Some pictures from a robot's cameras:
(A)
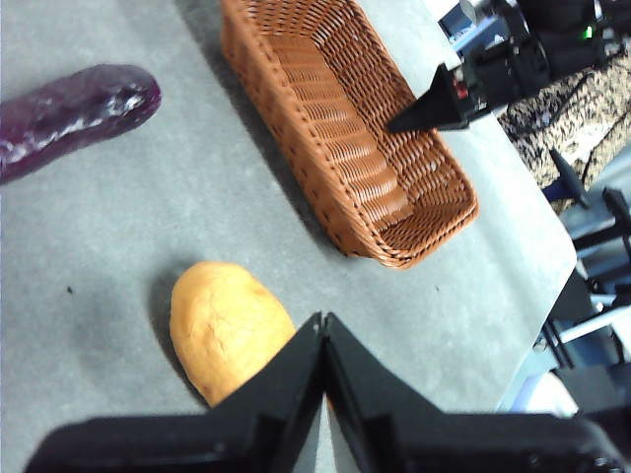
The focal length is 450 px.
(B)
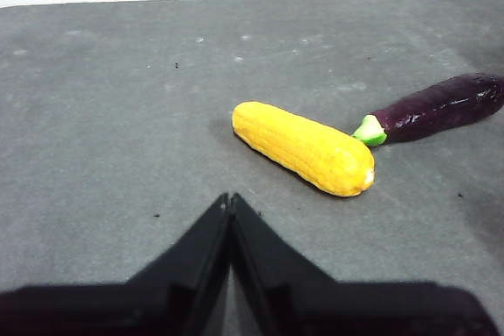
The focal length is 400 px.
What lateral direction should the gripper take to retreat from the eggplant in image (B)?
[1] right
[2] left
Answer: [2] left
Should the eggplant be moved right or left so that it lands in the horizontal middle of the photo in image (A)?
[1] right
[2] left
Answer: [1] right
